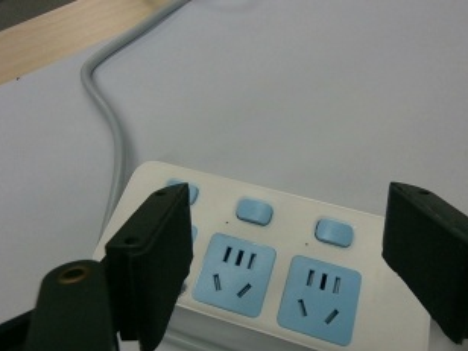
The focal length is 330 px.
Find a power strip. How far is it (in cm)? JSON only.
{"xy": [292, 278], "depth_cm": 15.9}
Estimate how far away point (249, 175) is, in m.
0.217
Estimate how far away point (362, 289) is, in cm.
15.7
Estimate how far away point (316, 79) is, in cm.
24.8
